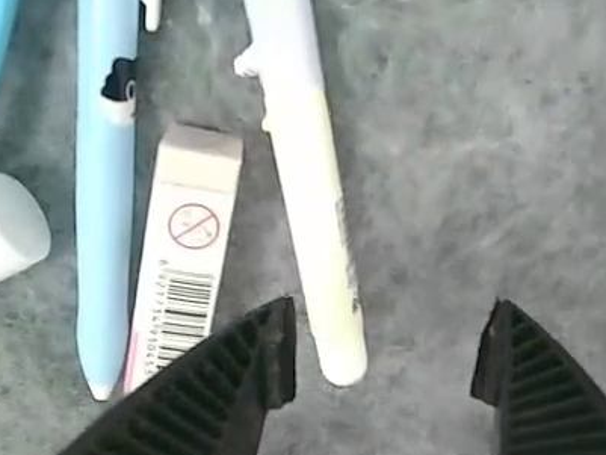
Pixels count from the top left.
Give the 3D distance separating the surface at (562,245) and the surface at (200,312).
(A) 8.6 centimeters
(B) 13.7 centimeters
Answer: A
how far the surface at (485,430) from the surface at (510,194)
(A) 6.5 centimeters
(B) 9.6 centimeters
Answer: A
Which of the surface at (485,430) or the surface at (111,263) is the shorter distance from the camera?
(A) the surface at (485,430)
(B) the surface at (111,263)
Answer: B
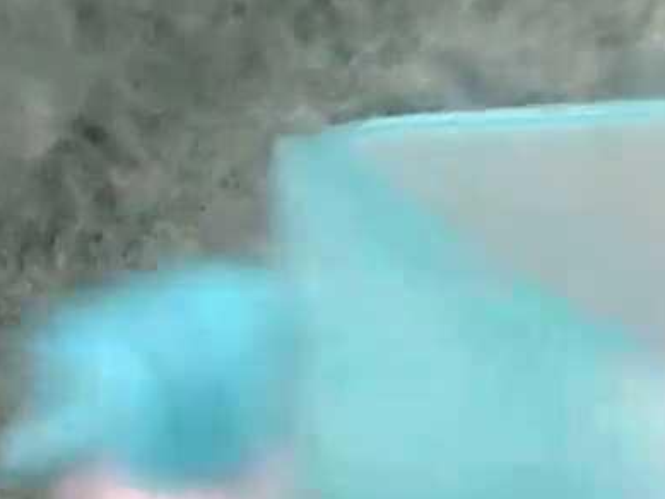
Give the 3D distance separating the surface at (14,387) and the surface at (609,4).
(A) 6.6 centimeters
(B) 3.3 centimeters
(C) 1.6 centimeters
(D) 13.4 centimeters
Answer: D
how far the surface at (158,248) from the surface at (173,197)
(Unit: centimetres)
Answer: 1.0 centimeters
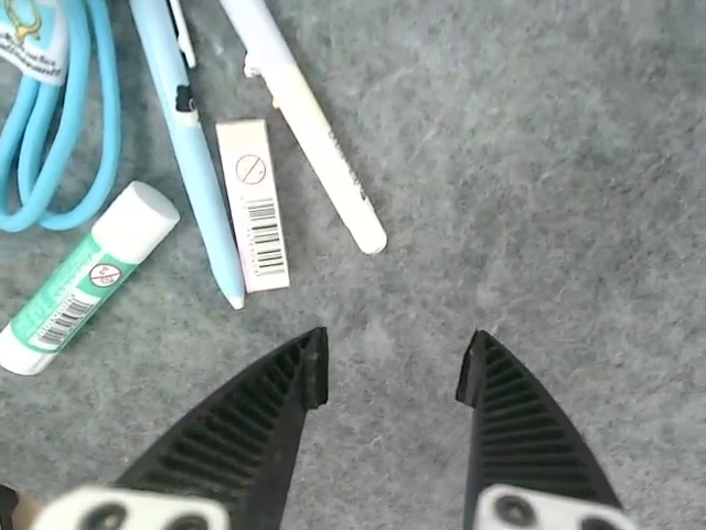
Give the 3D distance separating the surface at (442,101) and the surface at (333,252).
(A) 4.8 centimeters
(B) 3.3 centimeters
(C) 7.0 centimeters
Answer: C
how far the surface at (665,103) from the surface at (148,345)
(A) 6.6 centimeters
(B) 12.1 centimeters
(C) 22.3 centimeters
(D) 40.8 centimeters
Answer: C
